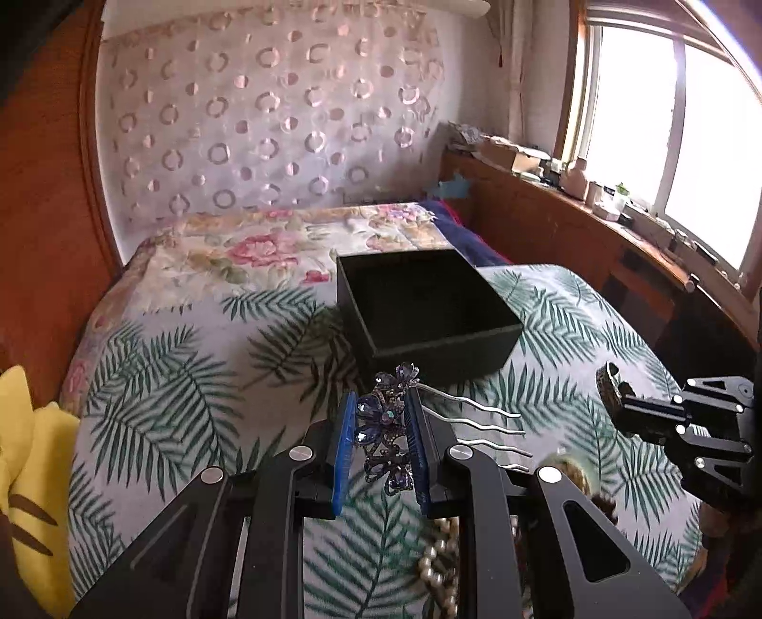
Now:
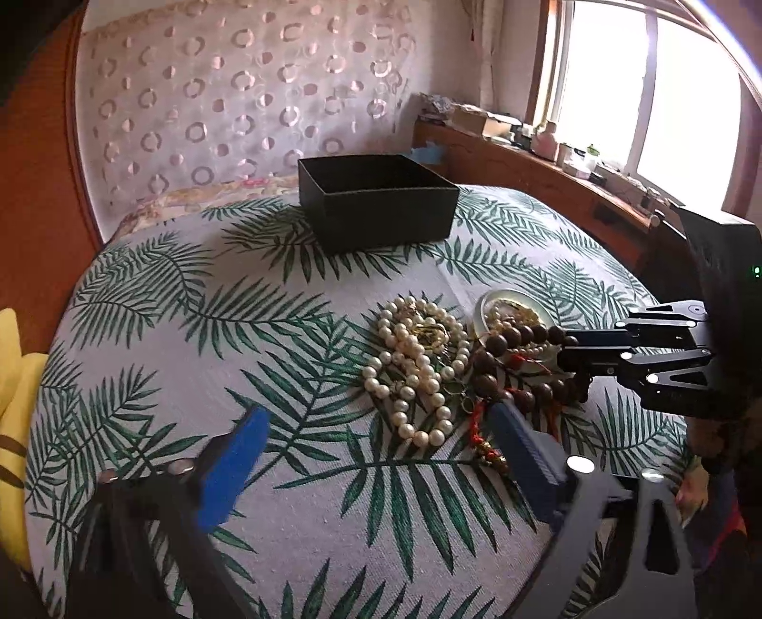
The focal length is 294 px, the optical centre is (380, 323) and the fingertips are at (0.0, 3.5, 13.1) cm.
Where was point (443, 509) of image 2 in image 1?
out of view
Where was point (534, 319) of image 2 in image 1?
[579, 481]
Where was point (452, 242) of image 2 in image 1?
[506, 374]
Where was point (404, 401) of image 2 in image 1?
[455, 589]
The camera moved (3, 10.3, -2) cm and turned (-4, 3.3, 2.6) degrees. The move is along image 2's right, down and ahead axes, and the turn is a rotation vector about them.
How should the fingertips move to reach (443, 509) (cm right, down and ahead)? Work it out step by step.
Same point in image 1: out of view, so can't triangulate
Depth: about 11.2 cm
Right of the camera: about 2.9 cm
Down from the camera: about 8.4 cm
Offset = (right, down, depth) - fingertips = (2.9, 8.4, 11.2) - (0.0, 3.5, 13.1) = (2.9, 4.9, -1.9) cm
Between the fingers? no
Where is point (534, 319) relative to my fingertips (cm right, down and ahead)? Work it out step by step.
Same point in image 1: (579, 481)
Lens distortion: too large to triangulate
Depth: about 19.7 cm
Right of the camera: about 11.4 cm
Down from the camera: about -0.3 cm
Offset = (right, down, depth) - fingertips = (11.4, -0.3, 19.7) - (0.0, 3.5, 13.1) = (11.4, -3.8, 6.6) cm
Between the fingers? no
